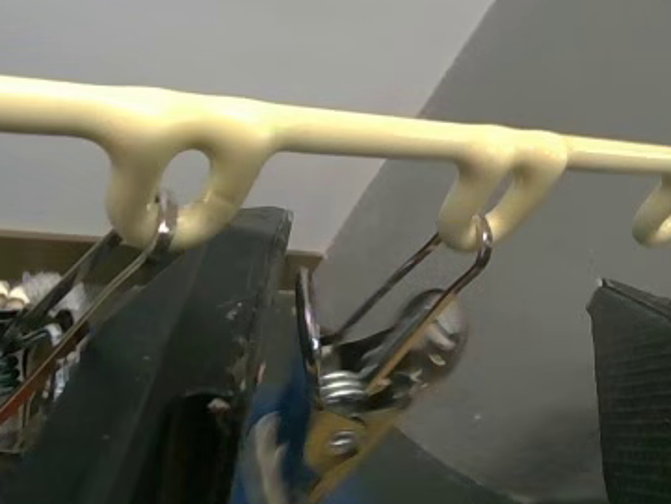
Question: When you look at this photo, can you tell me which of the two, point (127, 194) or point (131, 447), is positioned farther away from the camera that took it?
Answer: point (127, 194)

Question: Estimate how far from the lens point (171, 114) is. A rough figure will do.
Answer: around 8 cm

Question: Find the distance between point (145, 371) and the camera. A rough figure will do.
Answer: around 7 cm

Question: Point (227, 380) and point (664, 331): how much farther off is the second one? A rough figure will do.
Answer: around 2 cm

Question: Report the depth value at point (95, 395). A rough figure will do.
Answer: around 7 cm

